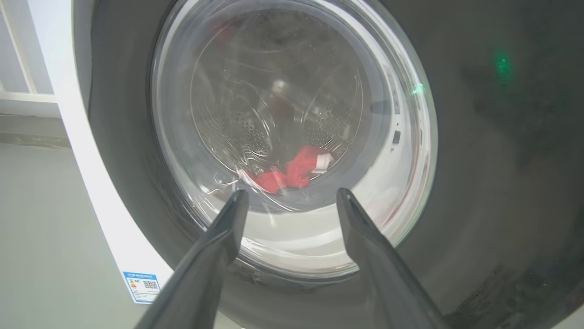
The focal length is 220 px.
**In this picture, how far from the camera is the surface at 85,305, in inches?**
20.7 inches.

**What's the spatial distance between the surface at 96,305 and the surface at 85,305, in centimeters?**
3.0 centimeters.

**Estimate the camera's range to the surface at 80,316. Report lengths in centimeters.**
50.3 centimeters.

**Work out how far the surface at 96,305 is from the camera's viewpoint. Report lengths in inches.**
20.8 inches.

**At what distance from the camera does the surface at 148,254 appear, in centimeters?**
42.4 centimeters.

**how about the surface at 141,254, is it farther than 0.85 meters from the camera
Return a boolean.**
False

